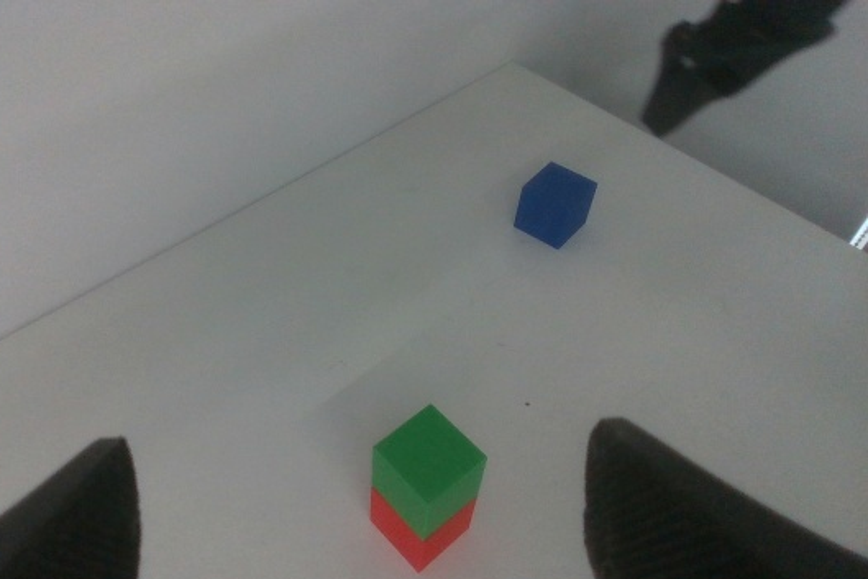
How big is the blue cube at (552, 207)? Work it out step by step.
Real span ≈ 6.9 cm
Edges: (538, 237), (571, 171)
Span in the image = √((571 - 538)² + (237 - 171)²) = 74 px
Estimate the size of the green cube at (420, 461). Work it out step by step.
Real span ≈ 6.6 cm
Edges: (393, 431), (461, 507)
Span in the image = √((461 - 393)² + (507 - 431)²) = 102 px
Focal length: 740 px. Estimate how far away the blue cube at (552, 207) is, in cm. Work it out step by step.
Distance = focal length × real span / span in the image = 740 × 6.9 / 74 = 69.0 cm
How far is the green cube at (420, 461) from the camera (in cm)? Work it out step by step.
Distance = focal length × real span / span in the image = 740 × 6.6 / 102 = 47.9 cm
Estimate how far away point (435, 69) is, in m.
0.786
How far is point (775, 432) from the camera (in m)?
0.571
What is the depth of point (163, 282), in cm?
70.7
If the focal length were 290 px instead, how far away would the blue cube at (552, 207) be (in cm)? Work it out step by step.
Distance = focal length × real span / span in the image = 290 × 6.9 / 74 = 27.0 cm
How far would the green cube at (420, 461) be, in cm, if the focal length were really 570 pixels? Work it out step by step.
Distance = focal length × real span / span in the image = 570 × 6.6 / 102 = 36.9 cm
